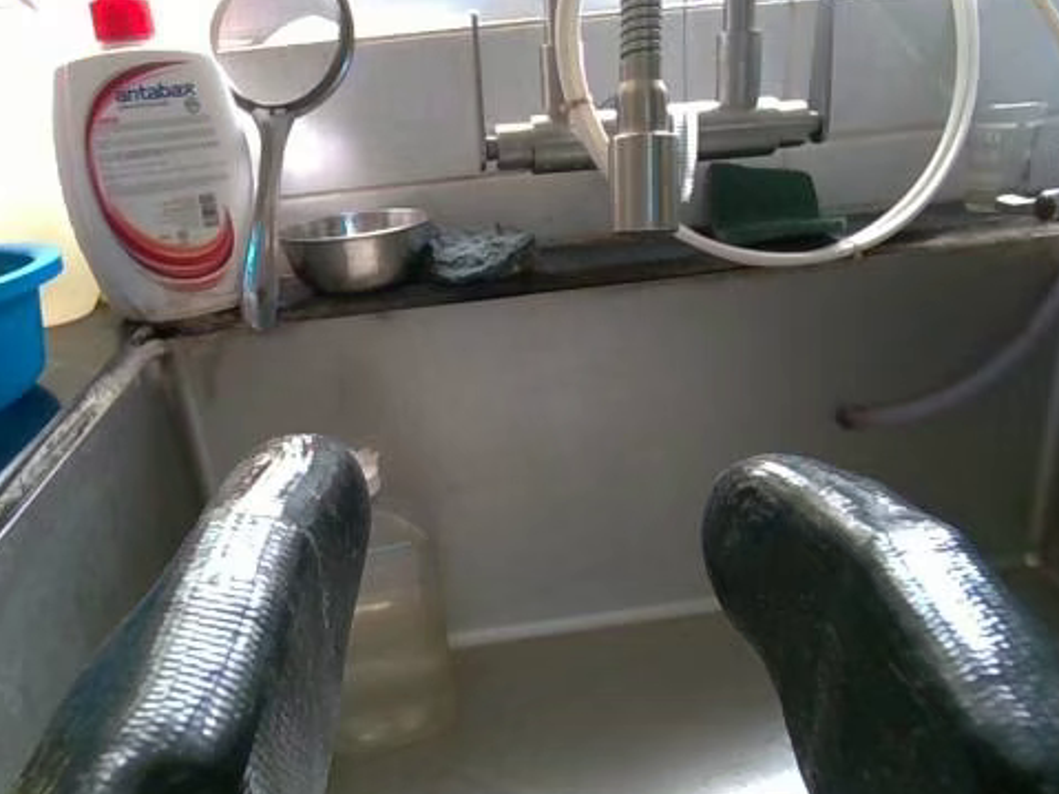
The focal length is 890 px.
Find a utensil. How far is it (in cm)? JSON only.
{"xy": [357, 251], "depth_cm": 47.1}
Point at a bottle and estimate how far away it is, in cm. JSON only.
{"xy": [151, 140], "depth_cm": 43.9}
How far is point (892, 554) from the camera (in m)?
0.070
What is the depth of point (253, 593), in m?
0.065
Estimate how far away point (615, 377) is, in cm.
52.0
